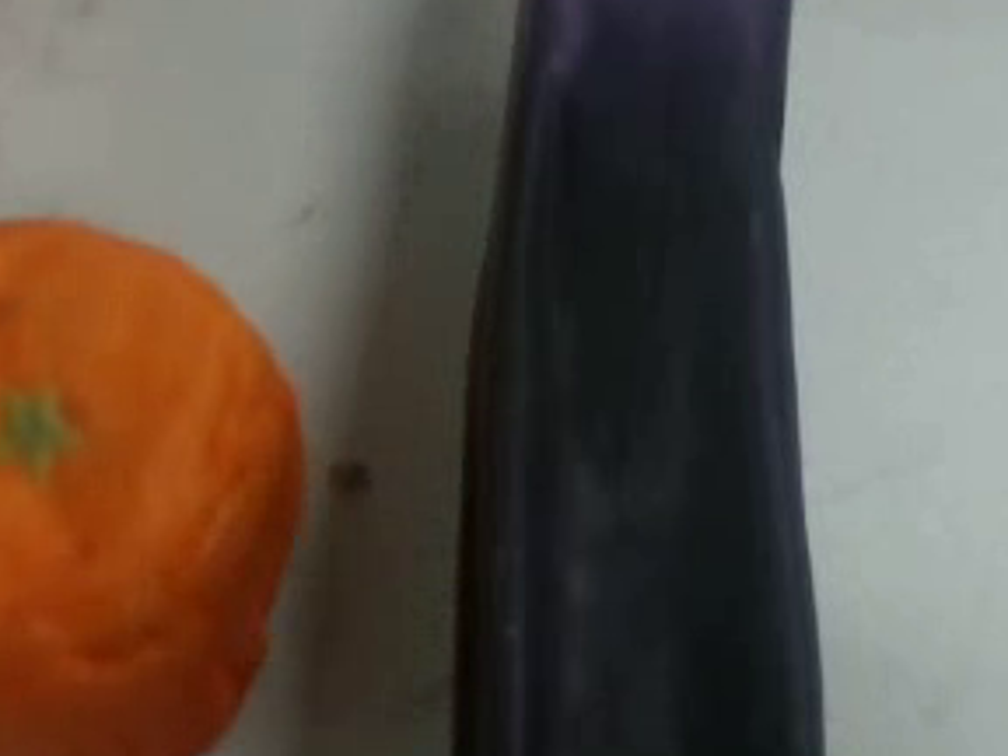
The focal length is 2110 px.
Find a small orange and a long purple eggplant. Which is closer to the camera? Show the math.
Small orange: at (33, 484), depth ≈ 20.6 cm
Long purple eggplant: at (638, 698), depth ≈ 17.7 cm
Compare the depths: 17.7 < 20.6
Answer: long purple eggplant
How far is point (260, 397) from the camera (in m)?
0.219
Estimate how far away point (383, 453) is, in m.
0.256
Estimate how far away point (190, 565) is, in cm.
20.9
